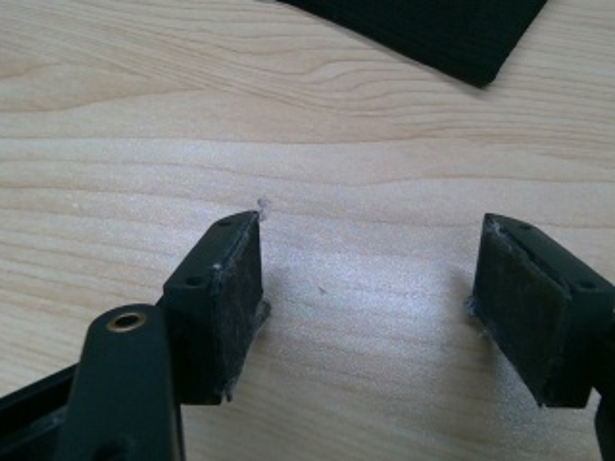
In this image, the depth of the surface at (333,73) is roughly 14.7 cm.
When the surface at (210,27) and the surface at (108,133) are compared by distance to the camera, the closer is the surface at (108,133).
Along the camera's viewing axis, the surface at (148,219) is 12.0 cm out.
